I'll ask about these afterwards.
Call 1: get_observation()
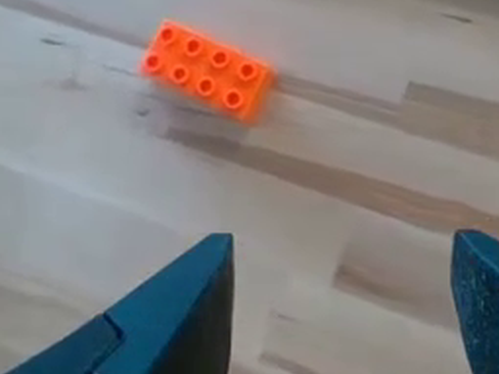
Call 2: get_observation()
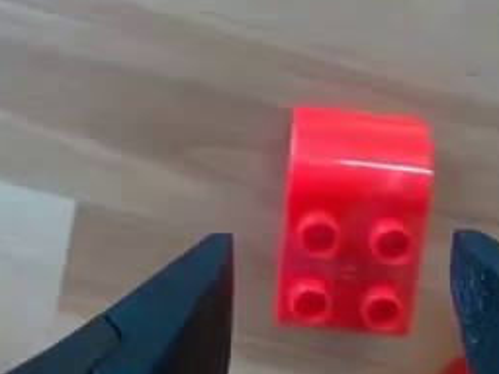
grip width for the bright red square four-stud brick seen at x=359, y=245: 3.2 centimetres.
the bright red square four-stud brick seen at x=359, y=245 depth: 14.3 centimetres.
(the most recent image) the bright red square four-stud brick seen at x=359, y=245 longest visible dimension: 5.1 centimetres.
